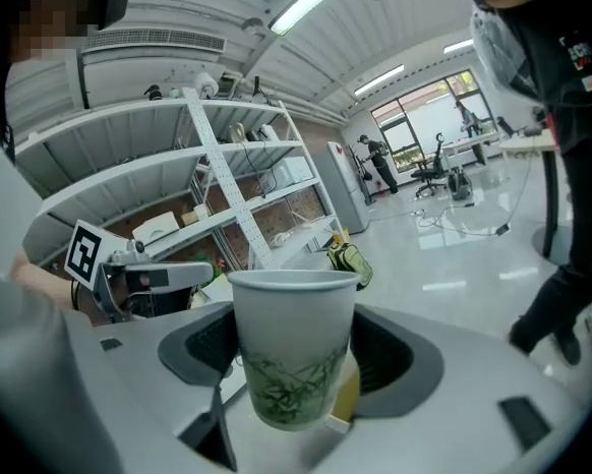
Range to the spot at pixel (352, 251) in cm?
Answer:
128.4
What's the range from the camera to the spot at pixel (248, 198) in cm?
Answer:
166.2
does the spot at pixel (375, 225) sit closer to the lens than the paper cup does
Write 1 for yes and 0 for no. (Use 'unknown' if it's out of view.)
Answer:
0
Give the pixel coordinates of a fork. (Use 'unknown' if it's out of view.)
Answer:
unknown
